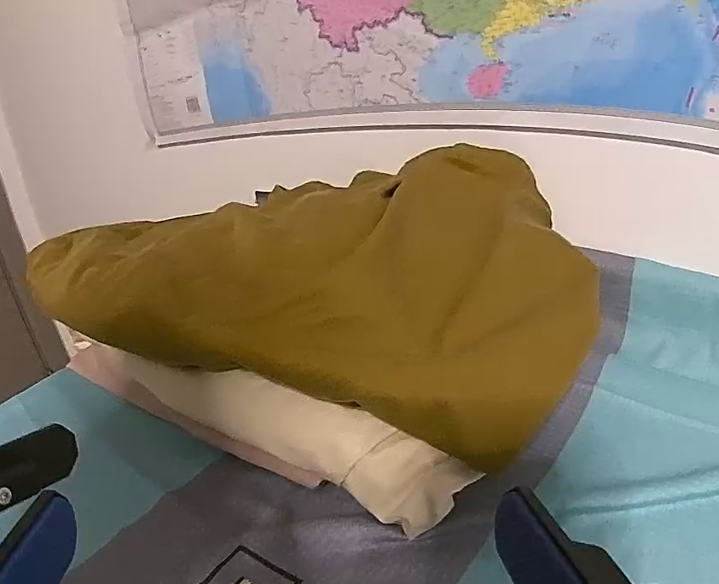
> From the camera, how far is the point at <509, 214>?
[1] 16.5 cm
[2] 4.7 cm
[3] 31.2 cm
[4] 8.8 cm
3
> What is the depth value of the point at <254, 500>?
[1] 26.1 cm
[2] 17.9 cm
1
> Measure the point at <312, 316> to the point at <317, 467>, straight line.
[1] 12.1 cm
[2] 19.7 cm
[3] 4.5 cm
[4] 7.4 cm
4
